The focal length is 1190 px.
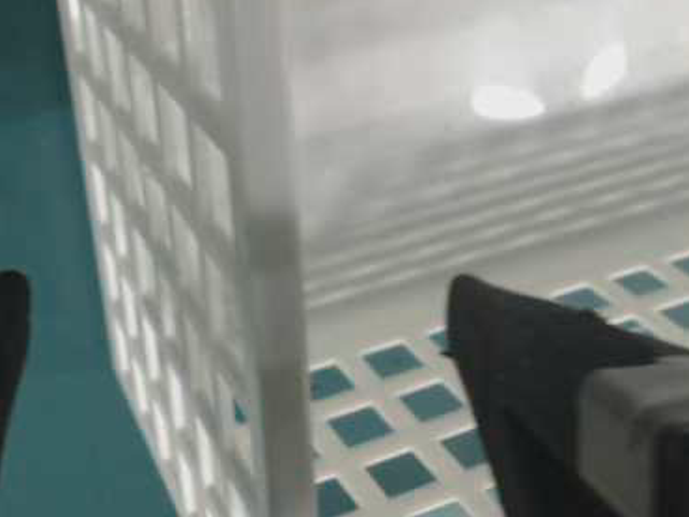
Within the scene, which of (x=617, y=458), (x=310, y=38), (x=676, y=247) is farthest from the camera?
(x=676, y=247)

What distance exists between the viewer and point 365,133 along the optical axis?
22.7 cm

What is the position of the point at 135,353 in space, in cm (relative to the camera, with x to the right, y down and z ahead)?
(-3.4, 1.6, 19.4)

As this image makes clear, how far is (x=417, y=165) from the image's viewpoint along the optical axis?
236 mm

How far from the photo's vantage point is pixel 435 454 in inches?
8.21

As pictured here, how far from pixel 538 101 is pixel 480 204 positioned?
0.024 metres

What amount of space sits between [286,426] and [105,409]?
99mm

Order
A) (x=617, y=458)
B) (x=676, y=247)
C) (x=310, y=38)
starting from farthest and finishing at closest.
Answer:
(x=676, y=247)
(x=310, y=38)
(x=617, y=458)

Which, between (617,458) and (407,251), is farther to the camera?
(407,251)

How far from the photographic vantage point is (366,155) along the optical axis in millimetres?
230

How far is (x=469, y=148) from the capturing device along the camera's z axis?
240mm

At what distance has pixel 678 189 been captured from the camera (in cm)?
27.1

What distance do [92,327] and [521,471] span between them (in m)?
0.102

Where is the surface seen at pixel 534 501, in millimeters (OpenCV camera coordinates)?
(23, 29, 144)

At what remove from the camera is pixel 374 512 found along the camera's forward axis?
0.197 m

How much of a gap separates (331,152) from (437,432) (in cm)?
5.6

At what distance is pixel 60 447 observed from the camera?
228 mm

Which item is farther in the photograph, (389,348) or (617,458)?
(389,348)

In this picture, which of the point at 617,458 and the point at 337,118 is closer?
the point at 617,458

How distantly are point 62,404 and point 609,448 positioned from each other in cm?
13.6

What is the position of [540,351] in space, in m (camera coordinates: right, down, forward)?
(0.021, 0.010, 0.132)

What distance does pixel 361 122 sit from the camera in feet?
0.741
